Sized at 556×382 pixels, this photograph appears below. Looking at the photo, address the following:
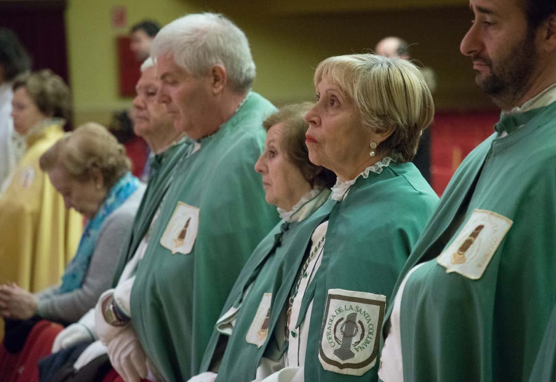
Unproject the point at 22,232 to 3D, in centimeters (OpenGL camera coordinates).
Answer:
(-141, -23, -954)

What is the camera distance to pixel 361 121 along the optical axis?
426cm

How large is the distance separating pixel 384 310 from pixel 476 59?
741mm

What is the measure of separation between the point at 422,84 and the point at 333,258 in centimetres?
51

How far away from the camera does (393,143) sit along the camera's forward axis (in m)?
4.38

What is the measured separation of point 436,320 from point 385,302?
719 millimetres

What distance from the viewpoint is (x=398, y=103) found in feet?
14.1

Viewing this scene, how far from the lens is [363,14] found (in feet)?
89.7

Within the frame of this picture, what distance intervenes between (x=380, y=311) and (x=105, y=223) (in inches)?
146

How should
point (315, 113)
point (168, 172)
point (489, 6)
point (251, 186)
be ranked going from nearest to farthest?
point (489, 6) → point (315, 113) → point (251, 186) → point (168, 172)

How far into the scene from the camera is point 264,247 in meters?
5.25

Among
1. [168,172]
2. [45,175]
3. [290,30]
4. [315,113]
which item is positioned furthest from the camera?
[290,30]

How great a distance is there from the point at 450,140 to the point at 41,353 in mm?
15493

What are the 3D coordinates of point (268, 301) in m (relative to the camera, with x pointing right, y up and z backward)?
(-0.03, -0.31, -4.83)

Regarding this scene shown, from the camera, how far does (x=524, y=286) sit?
3203mm

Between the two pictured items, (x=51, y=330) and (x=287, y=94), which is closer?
(x=51, y=330)

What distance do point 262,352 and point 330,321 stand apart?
0.54m

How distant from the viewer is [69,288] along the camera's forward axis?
7.78 metres

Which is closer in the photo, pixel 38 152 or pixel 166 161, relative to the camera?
pixel 166 161

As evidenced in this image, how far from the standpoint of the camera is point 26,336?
7876 mm

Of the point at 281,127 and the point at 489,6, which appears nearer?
the point at 489,6

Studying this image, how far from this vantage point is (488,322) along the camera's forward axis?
3.24 meters

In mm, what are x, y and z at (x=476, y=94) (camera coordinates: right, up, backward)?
(3340, 1632, -29065)
